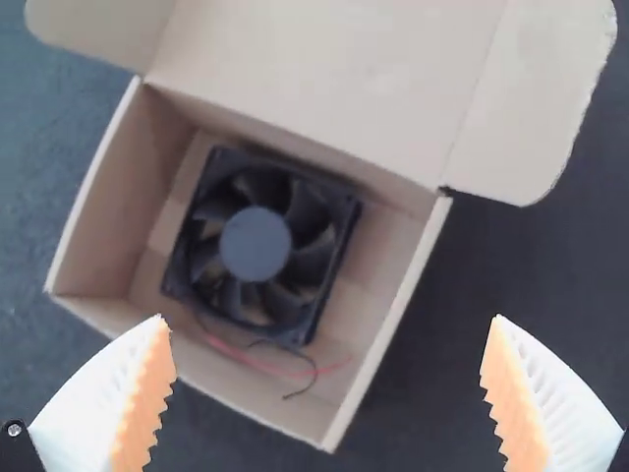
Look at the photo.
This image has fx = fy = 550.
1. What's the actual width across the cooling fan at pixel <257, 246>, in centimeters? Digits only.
9.4
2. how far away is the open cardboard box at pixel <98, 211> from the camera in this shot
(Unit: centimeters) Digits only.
27.6
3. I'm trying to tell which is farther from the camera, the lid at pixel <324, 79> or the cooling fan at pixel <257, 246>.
cooling fan
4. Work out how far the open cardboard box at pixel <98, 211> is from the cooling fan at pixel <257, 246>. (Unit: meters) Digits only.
0.093
